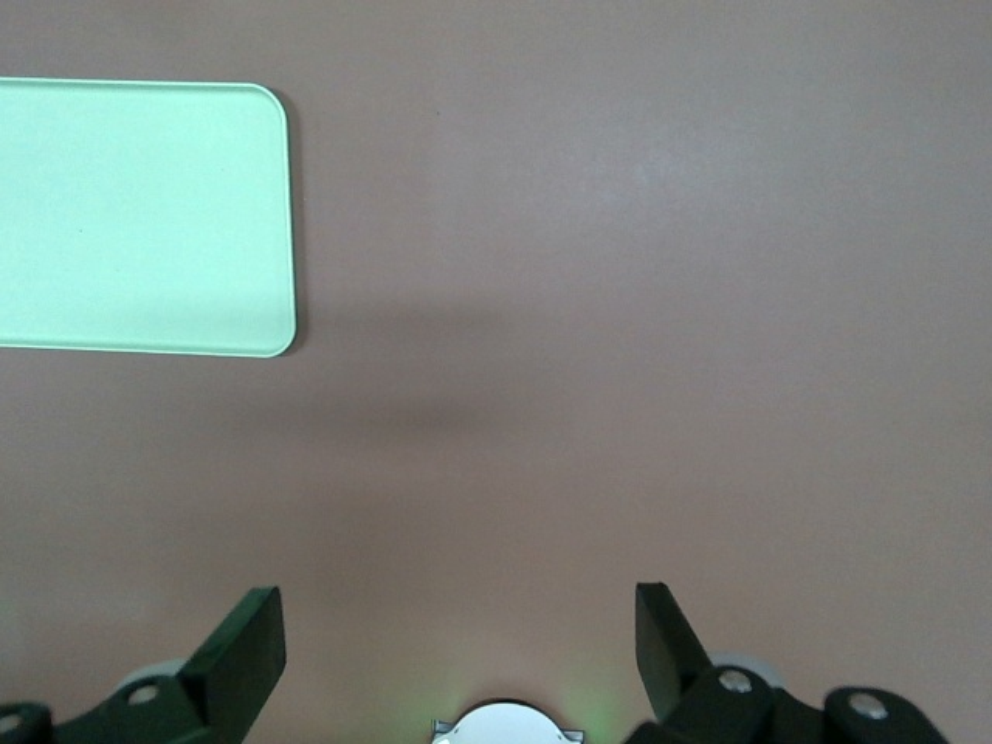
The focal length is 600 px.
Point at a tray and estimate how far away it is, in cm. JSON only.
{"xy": [146, 217], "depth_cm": 60.5}
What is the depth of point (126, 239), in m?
0.610
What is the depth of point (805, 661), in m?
0.684
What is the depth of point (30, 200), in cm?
60.5
